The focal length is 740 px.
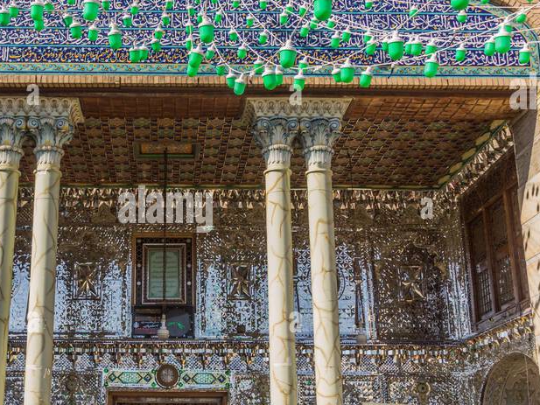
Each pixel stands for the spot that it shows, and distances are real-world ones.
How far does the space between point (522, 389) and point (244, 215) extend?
17.7 ft

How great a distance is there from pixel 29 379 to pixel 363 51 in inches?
241

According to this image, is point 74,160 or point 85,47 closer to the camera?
point 85,47

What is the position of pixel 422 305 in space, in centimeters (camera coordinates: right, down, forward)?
(267, 185, 1364)

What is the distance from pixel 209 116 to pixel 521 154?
14.0 ft

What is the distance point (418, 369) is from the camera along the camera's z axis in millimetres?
13173

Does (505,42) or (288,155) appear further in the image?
(288,155)

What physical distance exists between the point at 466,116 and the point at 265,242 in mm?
4459

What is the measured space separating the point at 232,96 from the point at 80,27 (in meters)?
2.20

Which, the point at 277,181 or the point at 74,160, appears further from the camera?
the point at 74,160

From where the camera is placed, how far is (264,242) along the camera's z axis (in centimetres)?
1367

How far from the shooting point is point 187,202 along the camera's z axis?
44.8 ft

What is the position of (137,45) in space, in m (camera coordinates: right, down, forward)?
(-1.76, -2.09, 9.89)

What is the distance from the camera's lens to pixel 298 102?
1010 cm

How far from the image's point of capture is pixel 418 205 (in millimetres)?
14223

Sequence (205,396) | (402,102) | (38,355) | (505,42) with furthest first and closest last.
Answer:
1. (205,396)
2. (402,102)
3. (38,355)
4. (505,42)

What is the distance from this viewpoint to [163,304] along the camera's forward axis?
13039 millimetres

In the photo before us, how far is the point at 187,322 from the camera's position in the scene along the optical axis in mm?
13080

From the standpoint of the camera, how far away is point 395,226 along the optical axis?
14049 mm

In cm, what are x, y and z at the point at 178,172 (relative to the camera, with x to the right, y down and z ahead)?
(-161, -52, 1293)

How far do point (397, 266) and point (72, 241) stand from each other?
19.4 feet

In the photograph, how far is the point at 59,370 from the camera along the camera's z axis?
1238 cm

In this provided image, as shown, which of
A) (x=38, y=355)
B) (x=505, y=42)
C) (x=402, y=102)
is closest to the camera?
(x=505, y=42)
